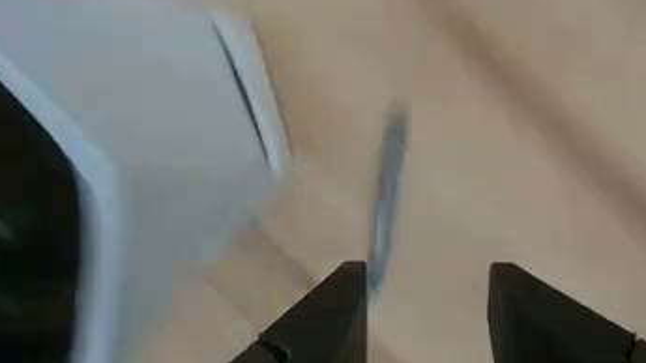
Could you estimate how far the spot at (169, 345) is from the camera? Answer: The spot at (169, 345) sits about 13.3 inches away.
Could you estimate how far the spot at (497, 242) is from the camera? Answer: The spot at (497, 242) sits about 10.4 inches away.
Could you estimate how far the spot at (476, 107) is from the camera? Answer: The spot at (476, 107) sits about 9.8 inches away.
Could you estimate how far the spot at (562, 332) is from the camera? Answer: The spot at (562, 332) sits about 3.0 inches away.
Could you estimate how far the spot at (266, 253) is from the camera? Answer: The spot at (266, 253) sits about 11.8 inches away.
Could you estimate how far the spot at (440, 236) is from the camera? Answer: The spot at (440, 236) sits about 10.6 inches away.
